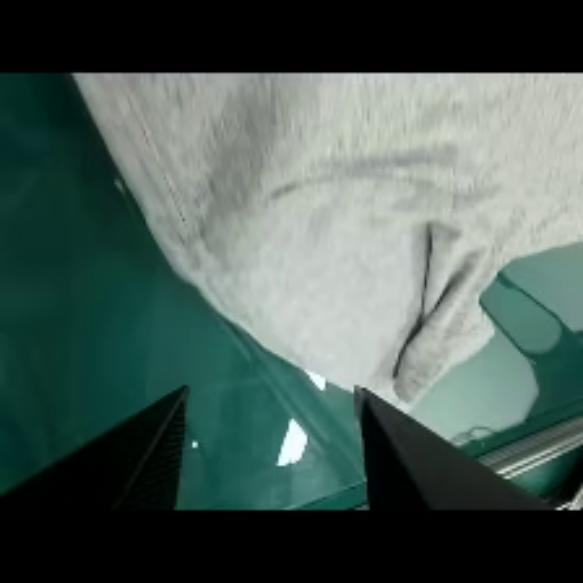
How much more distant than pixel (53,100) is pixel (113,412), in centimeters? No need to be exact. 7
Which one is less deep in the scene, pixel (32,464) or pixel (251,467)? pixel (32,464)
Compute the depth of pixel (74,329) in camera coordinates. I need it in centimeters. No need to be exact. 22
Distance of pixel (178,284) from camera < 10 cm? no
